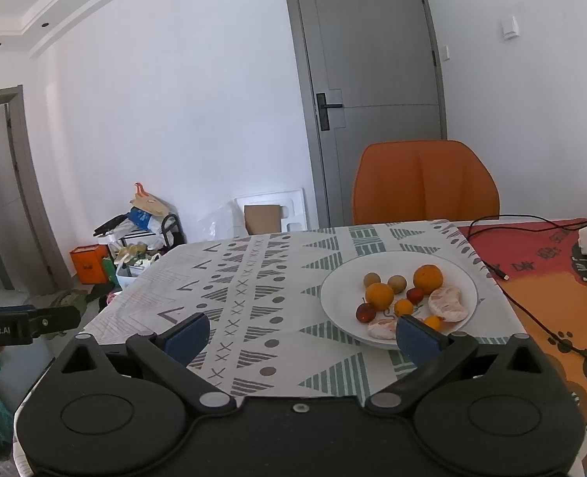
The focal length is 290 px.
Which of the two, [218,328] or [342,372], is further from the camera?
[218,328]

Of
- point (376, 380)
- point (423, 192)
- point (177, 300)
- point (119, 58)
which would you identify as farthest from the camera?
point (119, 58)

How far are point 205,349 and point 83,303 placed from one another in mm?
2267

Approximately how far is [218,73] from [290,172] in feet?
2.65

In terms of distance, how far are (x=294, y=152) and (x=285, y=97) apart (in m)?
0.35

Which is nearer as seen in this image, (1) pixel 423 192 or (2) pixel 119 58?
(1) pixel 423 192

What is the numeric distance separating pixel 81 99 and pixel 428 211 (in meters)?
2.54

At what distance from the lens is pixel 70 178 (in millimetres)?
1981

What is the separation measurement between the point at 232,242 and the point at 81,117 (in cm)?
218.0

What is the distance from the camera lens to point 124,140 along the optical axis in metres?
1.82

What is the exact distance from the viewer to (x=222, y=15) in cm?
142.8

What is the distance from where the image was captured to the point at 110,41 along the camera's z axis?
1.51 meters

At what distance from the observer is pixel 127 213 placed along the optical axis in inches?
77.58

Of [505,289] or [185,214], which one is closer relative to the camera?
[505,289]

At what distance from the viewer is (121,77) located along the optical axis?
1631 millimetres

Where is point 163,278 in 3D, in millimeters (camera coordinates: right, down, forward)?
(-268, 81, 559)

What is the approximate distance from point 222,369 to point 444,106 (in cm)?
184.9

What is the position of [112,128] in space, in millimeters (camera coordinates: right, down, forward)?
(-1376, -839, 1790)

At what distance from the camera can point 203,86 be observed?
1638 mm

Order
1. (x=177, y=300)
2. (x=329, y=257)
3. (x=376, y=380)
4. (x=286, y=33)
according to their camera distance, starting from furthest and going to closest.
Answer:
1. (x=286, y=33)
2. (x=329, y=257)
3. (x=177, y=300)
4. (x=376, y=380)

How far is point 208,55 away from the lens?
5.087 feet

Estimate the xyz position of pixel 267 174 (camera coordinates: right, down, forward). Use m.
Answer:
(-0.164, -0.410, 1.830)

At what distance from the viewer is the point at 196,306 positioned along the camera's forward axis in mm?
441
